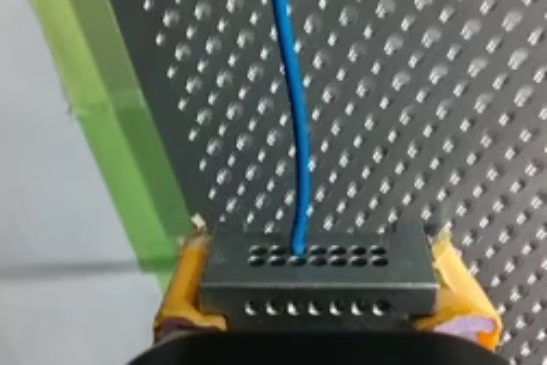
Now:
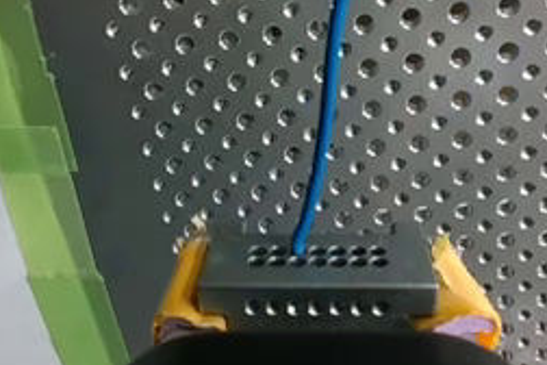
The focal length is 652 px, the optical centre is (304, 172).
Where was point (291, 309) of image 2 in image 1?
moved
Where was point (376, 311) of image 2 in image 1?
moved
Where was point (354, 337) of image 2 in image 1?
on the gripper
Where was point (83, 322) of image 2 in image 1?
out of view
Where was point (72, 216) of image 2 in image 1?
out of view
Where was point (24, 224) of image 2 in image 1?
out of view
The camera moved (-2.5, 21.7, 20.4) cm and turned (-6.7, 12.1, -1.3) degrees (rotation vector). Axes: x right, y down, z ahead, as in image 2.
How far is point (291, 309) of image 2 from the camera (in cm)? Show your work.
Same point in image 1: it moved, so can't triangulate
Estimated depth ~ 11.3 cm
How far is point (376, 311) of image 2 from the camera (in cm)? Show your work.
Same point in image 1: it moved, so can't triangulate
Estimated depth ~ 11.4 cm
